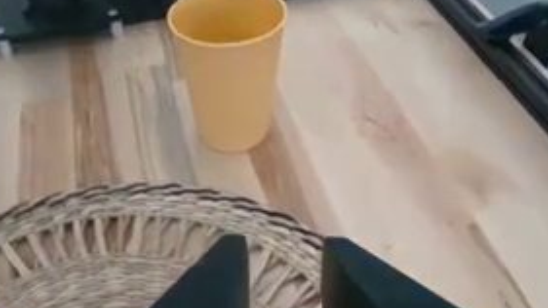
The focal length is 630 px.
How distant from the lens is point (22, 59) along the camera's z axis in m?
0.577

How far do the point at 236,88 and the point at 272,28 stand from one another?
5.1 cm

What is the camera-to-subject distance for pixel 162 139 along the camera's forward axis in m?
0.495

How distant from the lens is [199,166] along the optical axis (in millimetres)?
473

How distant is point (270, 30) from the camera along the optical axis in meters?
0.453

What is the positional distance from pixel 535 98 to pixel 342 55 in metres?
0.162

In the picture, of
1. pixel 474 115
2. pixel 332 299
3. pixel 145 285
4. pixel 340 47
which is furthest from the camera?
pixel 340 47

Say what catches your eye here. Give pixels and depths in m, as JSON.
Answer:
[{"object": "yellow cup", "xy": [225, 63], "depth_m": 0.417}]

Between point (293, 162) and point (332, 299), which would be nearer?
point (332, 299)

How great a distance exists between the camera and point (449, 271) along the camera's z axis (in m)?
0.402

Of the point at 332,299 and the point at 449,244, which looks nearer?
the point at 332,299

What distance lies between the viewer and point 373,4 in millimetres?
640

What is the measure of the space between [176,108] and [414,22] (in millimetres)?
248

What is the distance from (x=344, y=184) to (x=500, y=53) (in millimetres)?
200

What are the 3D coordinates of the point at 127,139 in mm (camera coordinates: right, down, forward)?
(-116, -12, 496)

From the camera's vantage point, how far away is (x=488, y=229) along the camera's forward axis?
1.405 feet

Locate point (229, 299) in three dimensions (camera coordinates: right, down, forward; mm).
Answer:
(-6, 18, 80)

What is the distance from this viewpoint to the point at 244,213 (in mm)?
434
